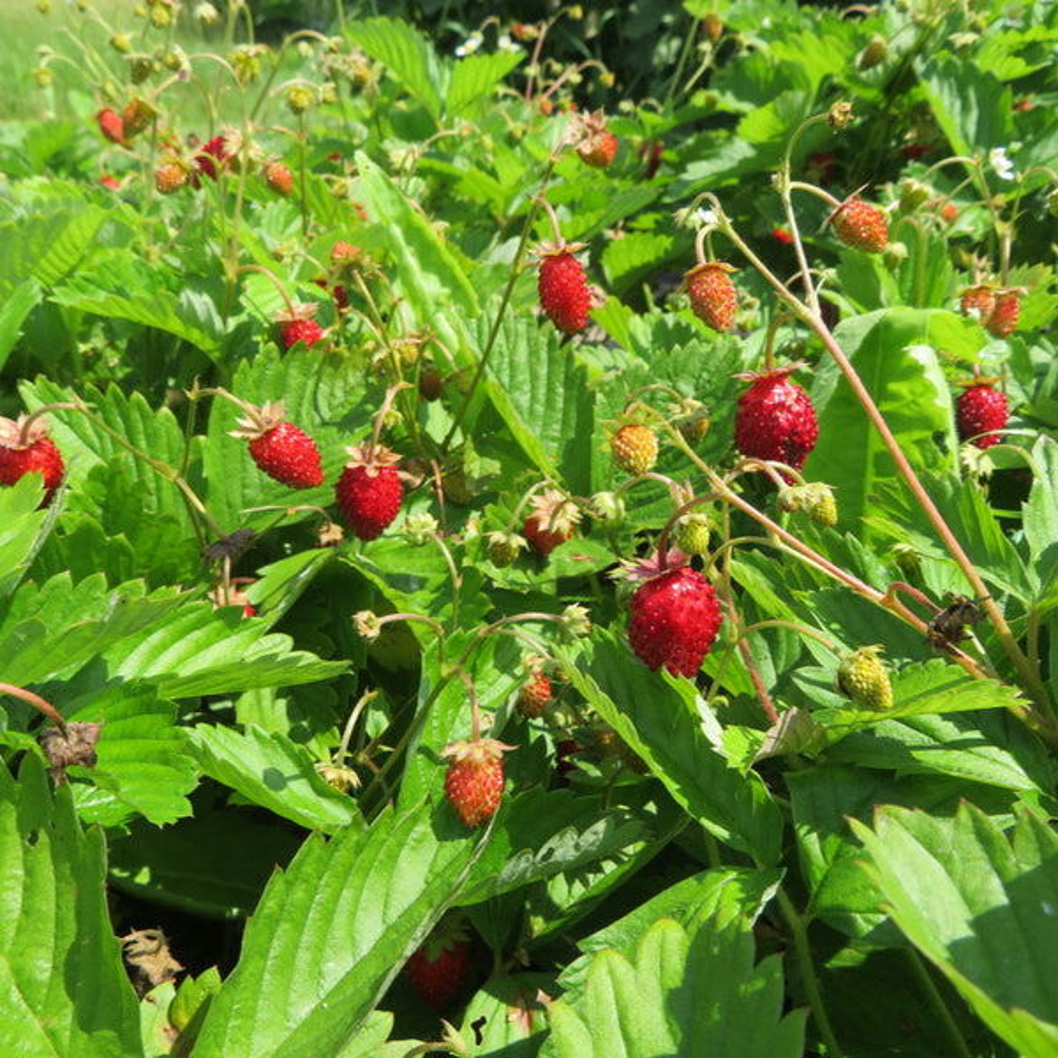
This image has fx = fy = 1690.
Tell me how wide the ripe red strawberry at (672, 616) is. Approx. 13 millimetres
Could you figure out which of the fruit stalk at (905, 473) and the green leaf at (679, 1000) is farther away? The fruit stalk
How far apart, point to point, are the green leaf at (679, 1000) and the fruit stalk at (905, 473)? Approx. 91 millimetres
